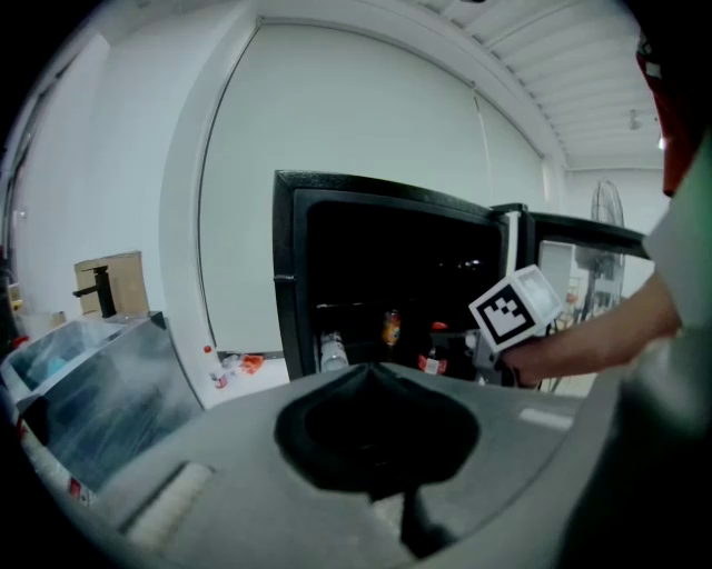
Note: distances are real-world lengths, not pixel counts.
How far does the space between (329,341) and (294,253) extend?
324 mm

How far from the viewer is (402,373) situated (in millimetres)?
87

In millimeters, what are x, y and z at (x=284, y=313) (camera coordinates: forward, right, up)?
(168, -84, -35)

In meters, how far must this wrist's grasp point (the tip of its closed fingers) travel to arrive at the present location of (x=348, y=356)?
0.399

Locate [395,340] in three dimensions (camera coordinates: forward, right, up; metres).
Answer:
(0.521, 0.107, -0.191)

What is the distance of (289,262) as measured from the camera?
0.161m

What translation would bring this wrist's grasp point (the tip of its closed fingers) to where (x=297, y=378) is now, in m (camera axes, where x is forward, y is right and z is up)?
(0.074, -0.089, -0.067)

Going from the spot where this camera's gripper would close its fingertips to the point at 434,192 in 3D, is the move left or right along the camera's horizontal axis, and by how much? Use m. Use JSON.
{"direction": "right", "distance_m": 0.084}

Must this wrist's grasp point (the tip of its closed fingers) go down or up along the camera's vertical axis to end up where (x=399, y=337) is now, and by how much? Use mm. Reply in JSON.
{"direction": "down", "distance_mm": 131}

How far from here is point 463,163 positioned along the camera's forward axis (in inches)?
32.93

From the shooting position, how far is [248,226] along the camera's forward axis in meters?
0.599

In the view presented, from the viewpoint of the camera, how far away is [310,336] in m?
0.184

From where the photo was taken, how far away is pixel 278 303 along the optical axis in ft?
0.541

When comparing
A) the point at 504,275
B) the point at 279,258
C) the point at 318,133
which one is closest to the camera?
the point at 279,258

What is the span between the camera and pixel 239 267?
621 mm

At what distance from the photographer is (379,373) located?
9.4 cm

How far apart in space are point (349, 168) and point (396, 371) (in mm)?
806

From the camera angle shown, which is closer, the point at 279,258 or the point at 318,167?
the point at 279,258

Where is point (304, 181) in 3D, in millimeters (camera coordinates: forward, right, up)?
(150, -59, 101)

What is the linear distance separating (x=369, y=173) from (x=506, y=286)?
0.761 meters

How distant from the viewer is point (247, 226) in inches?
23.52

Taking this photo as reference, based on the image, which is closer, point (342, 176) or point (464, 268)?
point (342, 176)

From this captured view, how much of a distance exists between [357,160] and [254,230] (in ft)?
1.798

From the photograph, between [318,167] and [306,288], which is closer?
[306,288]

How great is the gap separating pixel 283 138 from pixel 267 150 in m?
0.087

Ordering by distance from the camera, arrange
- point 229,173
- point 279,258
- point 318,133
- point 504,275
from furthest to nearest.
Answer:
point 318,133
point 229,173
point 504,275
point 279,258

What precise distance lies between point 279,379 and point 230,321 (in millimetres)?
356
